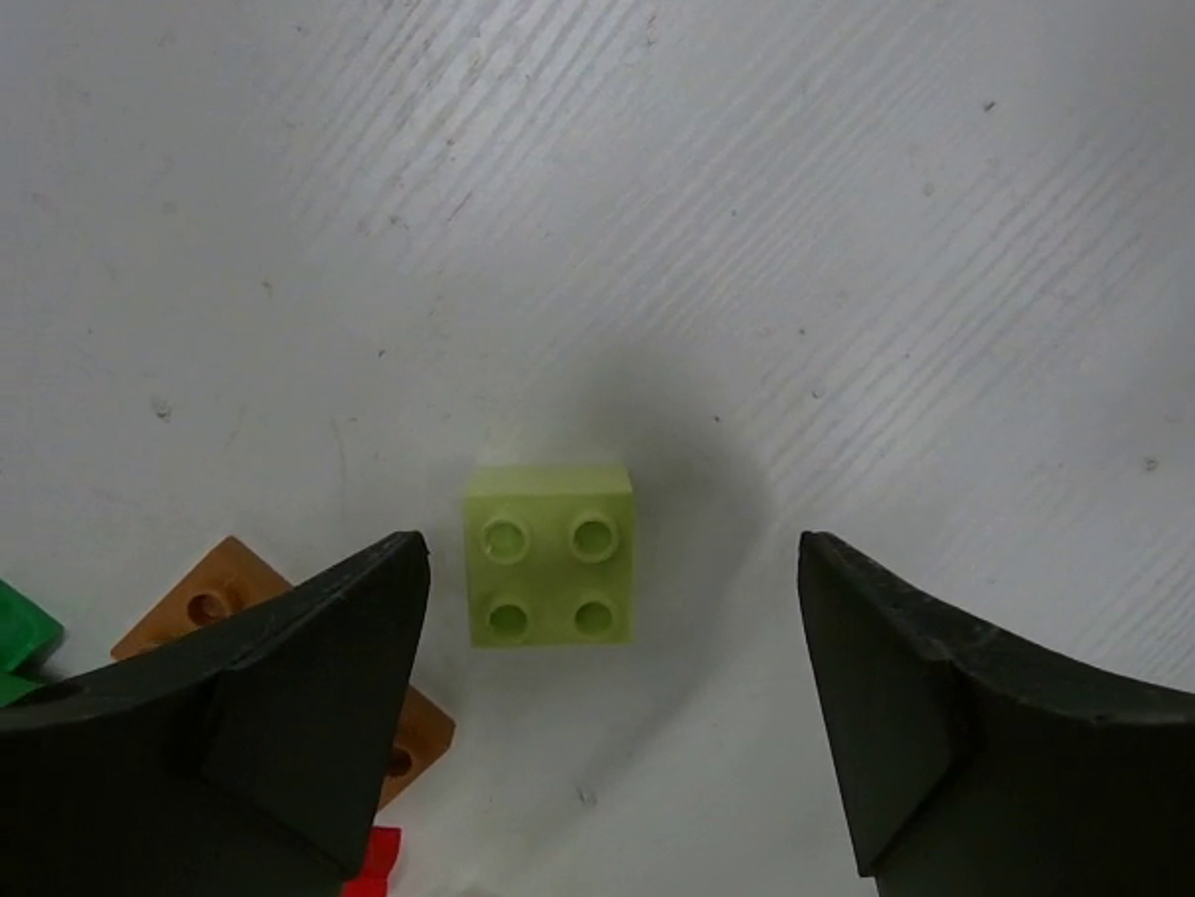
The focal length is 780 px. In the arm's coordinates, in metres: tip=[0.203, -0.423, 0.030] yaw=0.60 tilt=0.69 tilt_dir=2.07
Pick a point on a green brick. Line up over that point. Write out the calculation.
Green brick: pixel (550, 532)
Spot straight below the gripper: (607, 549)
Offset right in the image ≈ -0.010 m
Offset up in the image ≈ 0.006 m
Image right, in the arm's axes = (cos(yaw), sin(yaw)) = (cos(0.60), sin(0.60)) = (0.825, 0.565)
Image up, in the arm's axes = (-sin(yaw), cos(yaw)) = (-0.565, 0.825)
Move = offset right * image right + offset up * image up = -0.010 * (0.825, 0.565) + 0.006 * (-0.565, 0.825) = (-0.012, -0.001) m
New position = tip + move = (0.203, -0.423) + (-0.012, -0.001) = (0.191, -0.424) m
Distance to move = sqrt((-0.012)^2 + (-0.001)^2) = 0.012 m
Lined up before moving (within 0.02 m)? 0.012 < 0.02, so yes
